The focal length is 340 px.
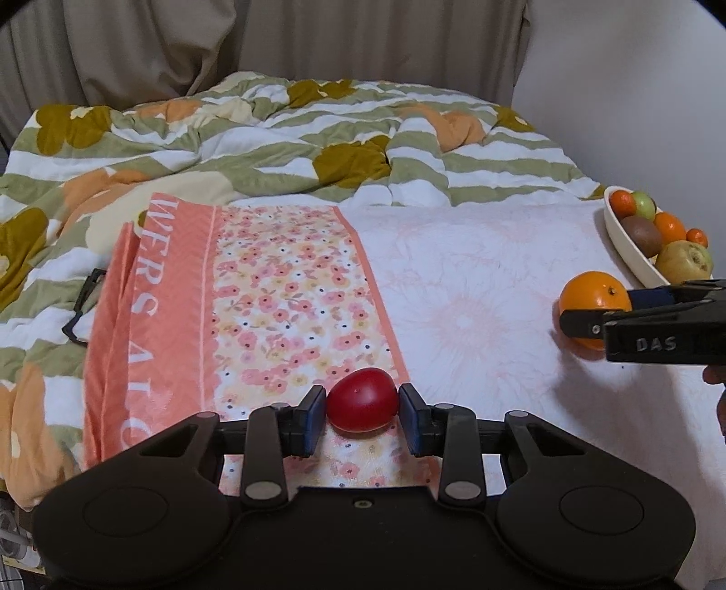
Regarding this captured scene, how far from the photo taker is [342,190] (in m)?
0.585

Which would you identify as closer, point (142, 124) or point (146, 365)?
point (146, 365)

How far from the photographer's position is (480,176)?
0.697 m

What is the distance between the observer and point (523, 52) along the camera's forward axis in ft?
3.055

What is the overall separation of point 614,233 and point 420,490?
348mm

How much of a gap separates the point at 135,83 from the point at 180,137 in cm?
51.1

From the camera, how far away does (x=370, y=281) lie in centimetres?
22.8

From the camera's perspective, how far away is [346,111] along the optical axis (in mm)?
792

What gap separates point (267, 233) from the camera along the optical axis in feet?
0.839

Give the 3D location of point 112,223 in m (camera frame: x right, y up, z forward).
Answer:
(-0.426, 0.157, 0.444)

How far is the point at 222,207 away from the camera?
0.913ft

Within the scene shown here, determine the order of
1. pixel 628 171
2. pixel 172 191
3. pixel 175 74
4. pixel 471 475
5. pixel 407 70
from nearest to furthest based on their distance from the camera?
pixel 471 475 < pixel 172 191 < pixel 628 171 < pixel 175 74 < pixel 407 70

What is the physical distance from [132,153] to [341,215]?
2.091ft

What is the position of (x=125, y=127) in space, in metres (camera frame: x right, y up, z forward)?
(-0.567, 0.452, 0.564)

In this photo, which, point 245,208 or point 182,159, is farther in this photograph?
point 182,159

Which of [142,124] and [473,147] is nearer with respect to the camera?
[142,124]

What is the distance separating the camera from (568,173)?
74.4 centimetres

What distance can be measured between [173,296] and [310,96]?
90.4 centimetres

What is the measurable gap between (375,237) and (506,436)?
0.625 feet

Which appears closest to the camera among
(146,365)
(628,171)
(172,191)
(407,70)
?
(146,365)

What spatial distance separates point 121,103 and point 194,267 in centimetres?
112.5

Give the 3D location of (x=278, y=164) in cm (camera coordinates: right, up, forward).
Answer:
(-16.4, 29.4, 59.8)

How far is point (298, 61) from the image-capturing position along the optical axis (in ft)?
3.261
